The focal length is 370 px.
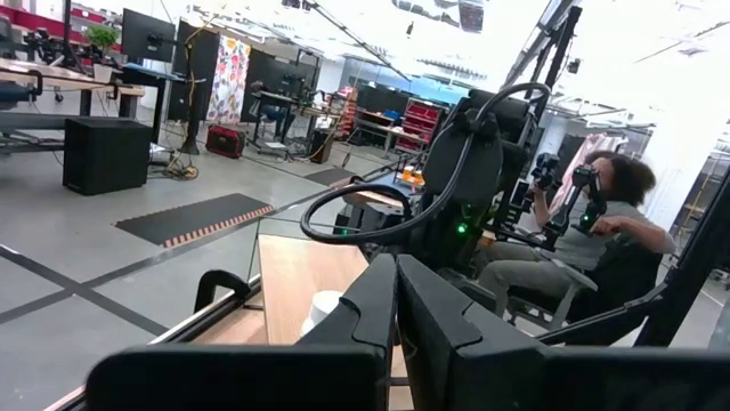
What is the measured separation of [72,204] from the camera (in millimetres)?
2707

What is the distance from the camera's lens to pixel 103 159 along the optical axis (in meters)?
2.922

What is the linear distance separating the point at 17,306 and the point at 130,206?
4.581ft

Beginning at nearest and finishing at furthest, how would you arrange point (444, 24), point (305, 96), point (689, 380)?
1. point (689, 380)
2. point (444, 24)
3. point (305, 96)

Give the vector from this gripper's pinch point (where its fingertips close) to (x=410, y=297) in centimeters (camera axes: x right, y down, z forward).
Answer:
(0.0, 0.1, -2.5)

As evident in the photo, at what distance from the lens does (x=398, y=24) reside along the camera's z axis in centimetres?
533.2

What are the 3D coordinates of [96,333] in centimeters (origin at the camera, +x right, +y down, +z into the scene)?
(-121.0, 55.9, 163.1)

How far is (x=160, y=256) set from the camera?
2381 mm

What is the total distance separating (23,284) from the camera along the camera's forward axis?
180.1 cm

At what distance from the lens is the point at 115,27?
3.485m

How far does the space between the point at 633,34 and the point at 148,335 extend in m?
5.734

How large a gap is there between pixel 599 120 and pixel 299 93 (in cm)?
424.9

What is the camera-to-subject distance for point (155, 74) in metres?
3.680

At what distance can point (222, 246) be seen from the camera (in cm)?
274.9

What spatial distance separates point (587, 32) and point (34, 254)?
5.904 meters

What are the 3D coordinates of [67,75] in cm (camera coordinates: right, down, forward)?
(-241.6, -106.9, 294.6)

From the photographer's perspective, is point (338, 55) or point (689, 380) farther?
point (338, 55)

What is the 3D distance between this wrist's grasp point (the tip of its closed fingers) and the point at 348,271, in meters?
0.525

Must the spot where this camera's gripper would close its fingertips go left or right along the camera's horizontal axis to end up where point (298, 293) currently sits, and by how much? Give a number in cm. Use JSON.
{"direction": "left", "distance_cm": 10.7}

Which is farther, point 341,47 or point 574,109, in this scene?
point 341,47

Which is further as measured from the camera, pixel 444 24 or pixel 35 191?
pixel 444 24

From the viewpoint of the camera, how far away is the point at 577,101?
16.225ft

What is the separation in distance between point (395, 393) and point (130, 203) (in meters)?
3.271

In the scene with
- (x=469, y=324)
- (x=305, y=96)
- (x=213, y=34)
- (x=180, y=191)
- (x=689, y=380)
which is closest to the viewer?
(x=689, y=380)

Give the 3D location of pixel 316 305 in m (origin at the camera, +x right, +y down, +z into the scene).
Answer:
(-0.045, 0.086, 0.329)

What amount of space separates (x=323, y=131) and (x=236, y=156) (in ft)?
4.655

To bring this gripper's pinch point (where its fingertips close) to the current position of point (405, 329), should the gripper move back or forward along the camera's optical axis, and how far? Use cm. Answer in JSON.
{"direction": "back", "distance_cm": 2.0}
